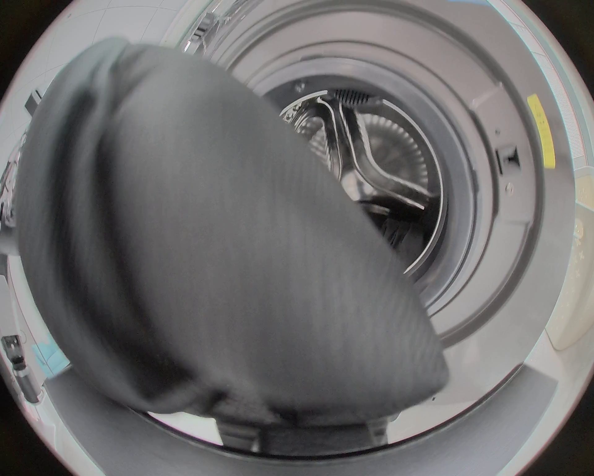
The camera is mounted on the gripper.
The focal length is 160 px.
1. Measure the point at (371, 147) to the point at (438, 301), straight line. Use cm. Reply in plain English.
The direct distance between the point at (371, 147) and the point at (438, 301) works out to 35.3 centimetres.
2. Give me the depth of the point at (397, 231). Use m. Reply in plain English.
From where the picture was taken, the point at (397, 231) is about 0.262 metres away.
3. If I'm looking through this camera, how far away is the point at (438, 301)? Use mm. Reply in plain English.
The point at (438, 301) has a depth from the camera of 122 millimetres.
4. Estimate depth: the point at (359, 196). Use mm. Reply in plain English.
The z-distance from the camera to the point at (359, 196) is 390 millimetres.
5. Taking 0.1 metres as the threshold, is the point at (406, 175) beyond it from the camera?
yes
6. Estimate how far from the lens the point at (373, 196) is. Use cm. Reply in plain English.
In camera coordinates, the point at (373, 196) has a depth of 36.8 centimetres.
